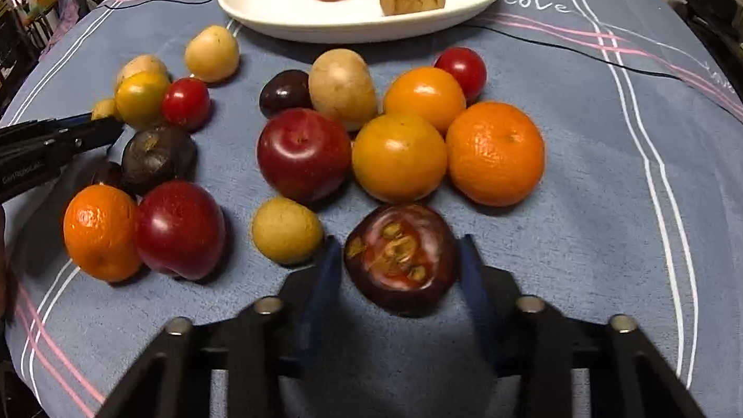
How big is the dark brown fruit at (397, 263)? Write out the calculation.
Real span ~ 3.9 cm
Edge pixels: (367, 297), (441, 217)
Span in the image = sqrt((441 - 367)**2 + (297 - 217)**2) = 109 px
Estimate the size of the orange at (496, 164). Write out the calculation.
Real span ~ 4.3 cm
Edge pixels: (496, 102), (496, 206)
Span in the image = 206 - 102 = 104 px
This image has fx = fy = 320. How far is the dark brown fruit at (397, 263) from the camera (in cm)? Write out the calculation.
Distance from the camera = focal length * real span / span in the image = 320 * 3.9 / 109 = 11.4 cm
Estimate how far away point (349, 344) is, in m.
0.103
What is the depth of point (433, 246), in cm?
10.7
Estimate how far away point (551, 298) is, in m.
0.114
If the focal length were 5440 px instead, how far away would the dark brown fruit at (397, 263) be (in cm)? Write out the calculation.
Distance from the camera = focal length * real span / span in the image = 5440 * 3.9 / 109 = 194.6 cm
